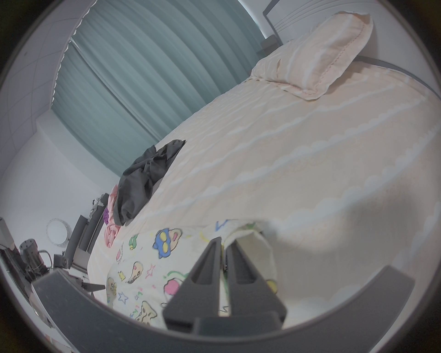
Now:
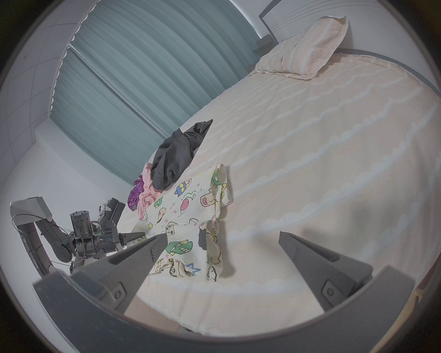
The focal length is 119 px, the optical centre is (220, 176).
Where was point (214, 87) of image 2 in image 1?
[210, 91]
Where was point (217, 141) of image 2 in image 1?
[170, 184]
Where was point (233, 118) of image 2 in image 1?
[198, 149]
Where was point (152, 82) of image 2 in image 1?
[145, 82]
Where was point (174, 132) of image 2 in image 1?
[148, 150]
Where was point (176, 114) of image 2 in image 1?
[169, 116]
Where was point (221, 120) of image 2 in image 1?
[190, 146]
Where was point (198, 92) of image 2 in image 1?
[192, 95]
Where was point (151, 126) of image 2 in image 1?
[143, 128]
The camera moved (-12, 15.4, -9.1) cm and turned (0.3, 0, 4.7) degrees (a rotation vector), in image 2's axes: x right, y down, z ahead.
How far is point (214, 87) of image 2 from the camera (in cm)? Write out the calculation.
Match in image 1: (210, 91)
Lens distortion: too large to triangulate
Depth ≈ 122.8 cm
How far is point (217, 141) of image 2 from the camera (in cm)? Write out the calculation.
Match in image 1: (170, 184)
Lens distortion: small
Corrected for the turn = (170, 184) rotated by (-0.3, 0, -4.7) degrees = (171, 189)
Disparity in y = 189 - 141 = 48 px
Pixels from centre = 189 - 176 = 13 px
Depth = (focal length × move down - pixels from centre × move ahead) / disparity = (119 × 15.4 - 13 × (-9.1)) / 48 = (1832.6 - (-118.3)) / 48 = 1950.9 / 48 = 40.6 cm
